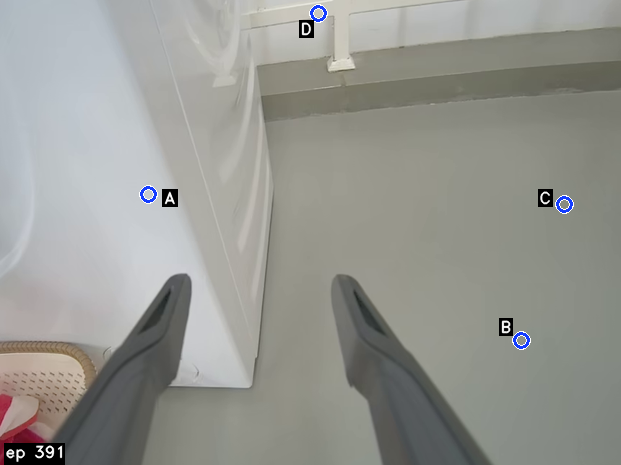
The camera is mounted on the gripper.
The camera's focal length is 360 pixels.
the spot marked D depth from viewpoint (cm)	102.8
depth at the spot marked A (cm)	22.2
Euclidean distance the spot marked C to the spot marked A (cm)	74.0
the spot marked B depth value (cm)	50.8
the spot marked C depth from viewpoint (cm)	71.0
